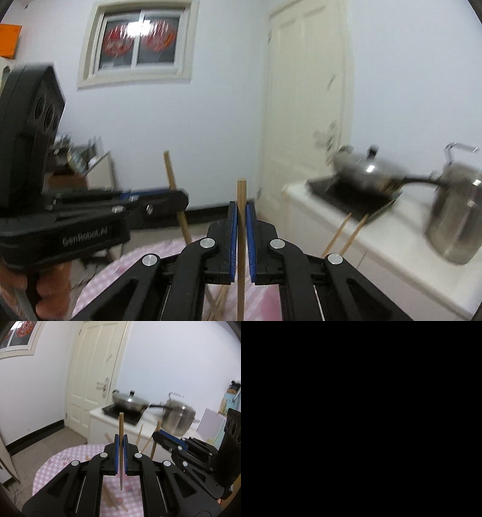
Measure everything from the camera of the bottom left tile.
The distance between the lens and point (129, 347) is 851 mm.
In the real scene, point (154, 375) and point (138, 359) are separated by 242 mm, point to point.
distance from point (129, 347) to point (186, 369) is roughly 663 mm
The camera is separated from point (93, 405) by 1229 mm.
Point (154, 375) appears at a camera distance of 859 mm.
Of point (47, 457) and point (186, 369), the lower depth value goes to point (186, 369).
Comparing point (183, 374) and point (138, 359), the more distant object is point (138, 359).
